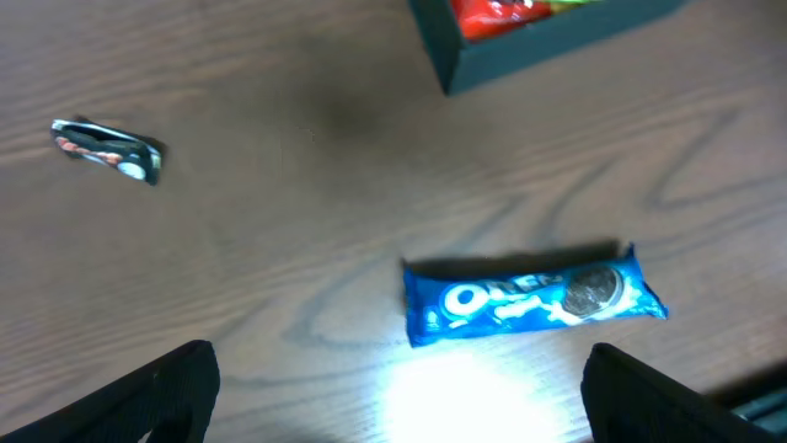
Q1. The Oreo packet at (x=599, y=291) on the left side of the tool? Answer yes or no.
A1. No.

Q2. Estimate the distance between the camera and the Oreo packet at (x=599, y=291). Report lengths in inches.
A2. 10.8

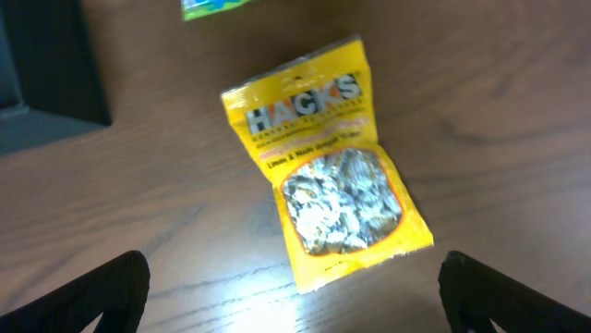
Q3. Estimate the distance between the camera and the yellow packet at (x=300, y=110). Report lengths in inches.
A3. 8.9

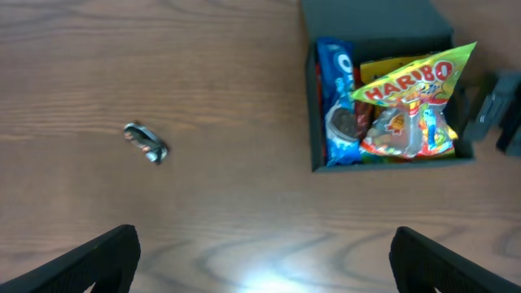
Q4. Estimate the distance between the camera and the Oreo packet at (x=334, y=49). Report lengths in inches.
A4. 14.0

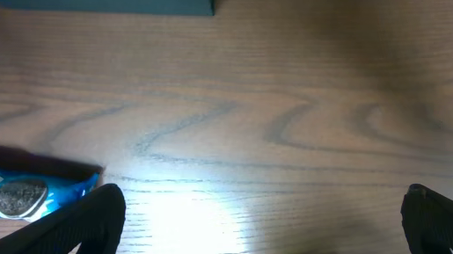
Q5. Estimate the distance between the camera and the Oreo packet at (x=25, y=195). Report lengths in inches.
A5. 9.7

